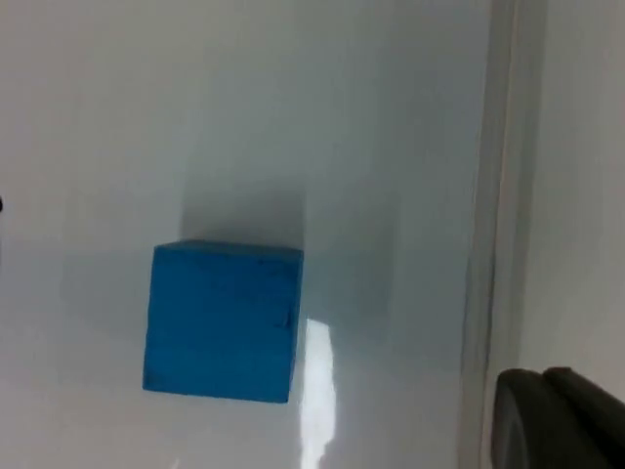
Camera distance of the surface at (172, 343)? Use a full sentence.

In camera coordinates, the surface at (172, 343) has a depth of 198 millimetres.

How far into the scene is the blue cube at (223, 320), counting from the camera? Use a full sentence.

Judging by eye, the blue cube at (223, 320) is 197 millimetres from the camera.

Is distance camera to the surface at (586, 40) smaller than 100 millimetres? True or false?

False

